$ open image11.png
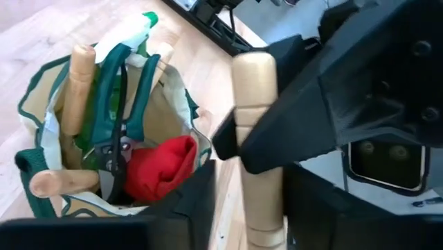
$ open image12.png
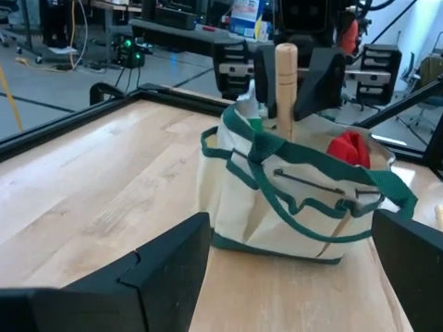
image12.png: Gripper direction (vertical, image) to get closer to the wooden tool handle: up.
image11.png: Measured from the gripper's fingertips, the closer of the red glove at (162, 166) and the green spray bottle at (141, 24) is the red glove.
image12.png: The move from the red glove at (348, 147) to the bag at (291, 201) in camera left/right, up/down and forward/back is 0.061 m to the left, 0.048 m down and 0.043 m back.
